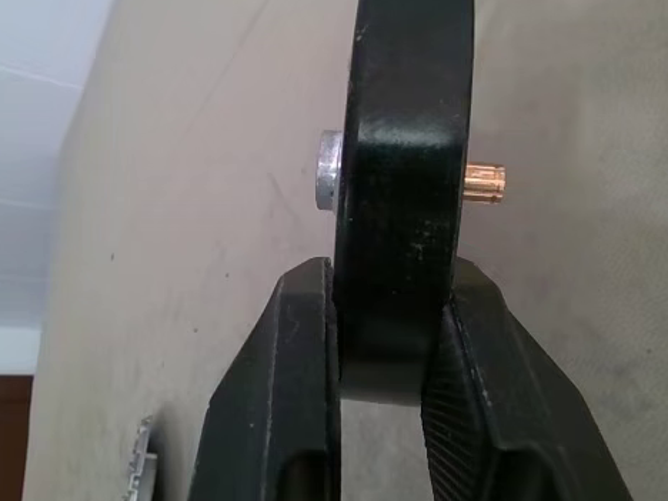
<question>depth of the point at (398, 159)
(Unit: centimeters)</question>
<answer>6.9 cm</answer>
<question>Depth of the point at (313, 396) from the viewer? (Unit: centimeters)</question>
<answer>6.2 cm</answer>
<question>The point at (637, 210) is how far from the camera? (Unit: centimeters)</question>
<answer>10.3 cm</answer>
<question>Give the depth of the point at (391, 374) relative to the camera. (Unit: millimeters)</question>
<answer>79 mm</answer>
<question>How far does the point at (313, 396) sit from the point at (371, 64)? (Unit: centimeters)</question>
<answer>4.2 cm</answer>
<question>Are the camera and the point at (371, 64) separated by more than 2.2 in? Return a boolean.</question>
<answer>true</answer>
